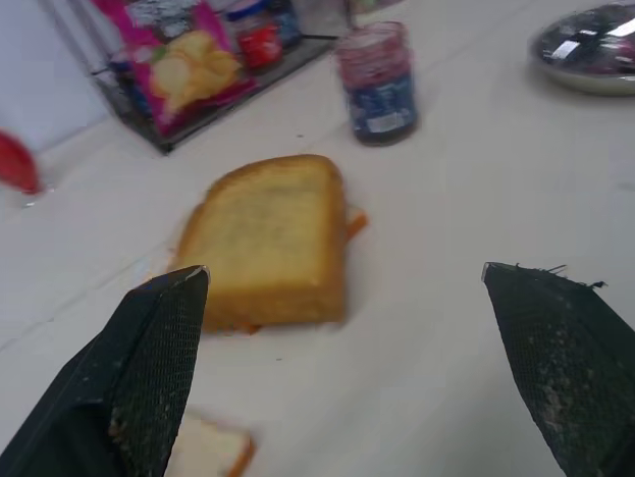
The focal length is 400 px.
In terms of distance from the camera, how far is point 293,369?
8.07 inches

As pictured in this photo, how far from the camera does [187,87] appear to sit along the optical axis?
44.9cm

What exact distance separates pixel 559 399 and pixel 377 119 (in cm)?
26.8

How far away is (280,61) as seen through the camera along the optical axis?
54.9 centimetres

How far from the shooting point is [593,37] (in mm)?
337

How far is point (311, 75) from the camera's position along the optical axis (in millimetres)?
491

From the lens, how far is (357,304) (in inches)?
8.76

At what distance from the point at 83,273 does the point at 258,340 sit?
0.19 meters

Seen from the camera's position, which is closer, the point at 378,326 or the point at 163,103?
the point at 378,326

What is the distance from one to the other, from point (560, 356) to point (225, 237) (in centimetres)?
20.7

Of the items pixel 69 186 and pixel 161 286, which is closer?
pixel 161 286

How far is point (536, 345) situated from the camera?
0.08 m

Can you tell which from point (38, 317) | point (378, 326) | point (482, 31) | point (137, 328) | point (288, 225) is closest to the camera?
point (137, 328)

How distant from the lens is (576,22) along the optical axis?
0.34m

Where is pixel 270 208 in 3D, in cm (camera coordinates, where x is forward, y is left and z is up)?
(26.1, 3.0, 1.9)

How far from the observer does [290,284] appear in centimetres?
20.6

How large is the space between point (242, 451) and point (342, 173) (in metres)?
0.21

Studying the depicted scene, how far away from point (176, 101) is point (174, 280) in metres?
0.42

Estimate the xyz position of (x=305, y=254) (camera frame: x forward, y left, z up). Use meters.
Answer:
(0.220, 0.007, -0.009)

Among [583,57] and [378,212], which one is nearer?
[378,212]

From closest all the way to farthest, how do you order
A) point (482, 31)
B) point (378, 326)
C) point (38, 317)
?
point (378, 326) → point (38, 317) → point (482, 31)

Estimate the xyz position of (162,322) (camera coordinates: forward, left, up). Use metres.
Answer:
(0.073, 0.028, -0.015)
